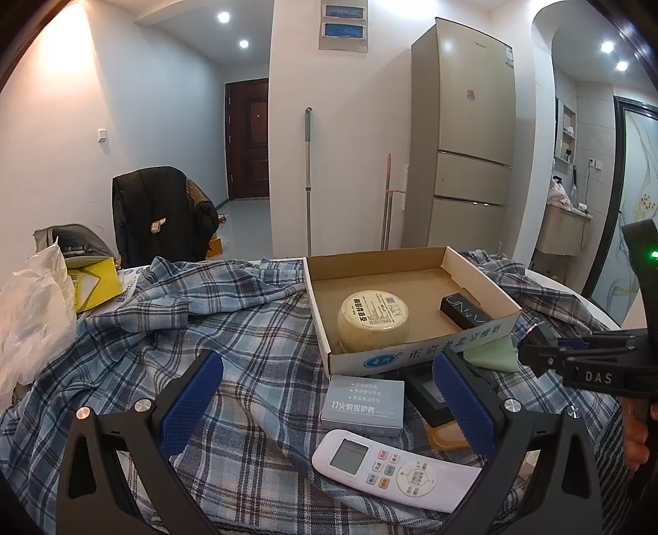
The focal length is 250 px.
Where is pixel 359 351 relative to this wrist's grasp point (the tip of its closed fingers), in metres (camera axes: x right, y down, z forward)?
(0.027, 0.031, 0.087)

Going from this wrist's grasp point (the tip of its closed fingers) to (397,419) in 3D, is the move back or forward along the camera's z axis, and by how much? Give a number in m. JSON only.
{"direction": "forward", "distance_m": 0.035}

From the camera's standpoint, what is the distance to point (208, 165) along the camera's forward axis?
10.329 ft

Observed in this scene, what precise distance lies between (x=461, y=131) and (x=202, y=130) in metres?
3.268

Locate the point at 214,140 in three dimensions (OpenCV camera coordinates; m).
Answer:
(-1.763, -2.118, 3.184)

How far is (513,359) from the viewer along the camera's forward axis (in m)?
0.218

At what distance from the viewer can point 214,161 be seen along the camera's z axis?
331.5 centimetres

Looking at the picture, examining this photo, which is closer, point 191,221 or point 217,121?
point 191,221

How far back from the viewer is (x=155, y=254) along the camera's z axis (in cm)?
118.4

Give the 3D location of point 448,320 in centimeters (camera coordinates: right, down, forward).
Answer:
(15.2, 5.4, 29.3)

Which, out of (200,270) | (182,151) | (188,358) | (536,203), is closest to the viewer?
(188,358)

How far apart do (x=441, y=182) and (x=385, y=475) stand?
133.4cm

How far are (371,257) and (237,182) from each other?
4.298 m

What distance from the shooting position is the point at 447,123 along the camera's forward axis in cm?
100.3

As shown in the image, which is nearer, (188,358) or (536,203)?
(188,358)

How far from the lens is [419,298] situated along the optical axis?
33.4cm

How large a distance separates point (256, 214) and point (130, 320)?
336.1 cm

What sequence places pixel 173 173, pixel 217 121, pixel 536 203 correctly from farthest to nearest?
pixel 217 121, pixel 536 203, pixel 173 173

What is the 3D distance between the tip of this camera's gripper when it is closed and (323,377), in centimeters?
11.2

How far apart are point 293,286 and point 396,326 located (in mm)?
183

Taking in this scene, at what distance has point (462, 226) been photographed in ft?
4.203

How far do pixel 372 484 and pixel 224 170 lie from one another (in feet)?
14.944

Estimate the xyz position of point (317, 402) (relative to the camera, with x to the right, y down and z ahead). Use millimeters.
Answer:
(-10, 108, 201)

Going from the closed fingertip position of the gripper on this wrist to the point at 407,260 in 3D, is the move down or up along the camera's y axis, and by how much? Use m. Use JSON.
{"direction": "up", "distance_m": 0.063}

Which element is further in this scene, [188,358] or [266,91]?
[266,91]

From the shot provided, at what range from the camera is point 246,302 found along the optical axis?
320 millimetres

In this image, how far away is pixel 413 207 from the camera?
1.526 metres
